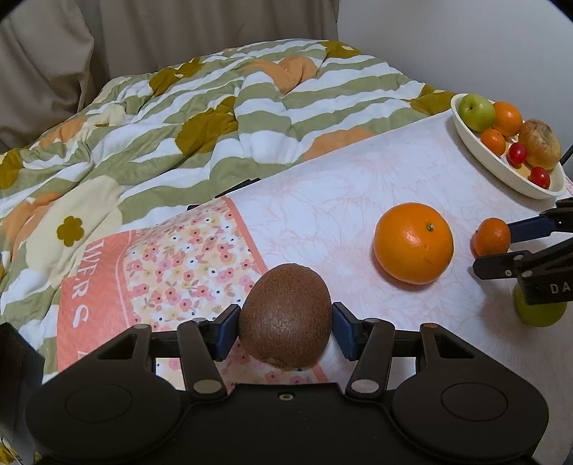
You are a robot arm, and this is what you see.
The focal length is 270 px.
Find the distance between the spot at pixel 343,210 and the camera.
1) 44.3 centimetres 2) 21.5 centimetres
2
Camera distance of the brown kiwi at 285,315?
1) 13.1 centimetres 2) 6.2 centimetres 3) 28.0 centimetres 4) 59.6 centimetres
1
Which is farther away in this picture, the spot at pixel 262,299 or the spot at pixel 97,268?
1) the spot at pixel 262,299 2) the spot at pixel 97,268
2
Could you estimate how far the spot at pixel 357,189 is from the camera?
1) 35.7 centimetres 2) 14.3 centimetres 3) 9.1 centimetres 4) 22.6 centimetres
4
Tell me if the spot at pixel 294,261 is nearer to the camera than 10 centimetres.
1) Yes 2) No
2
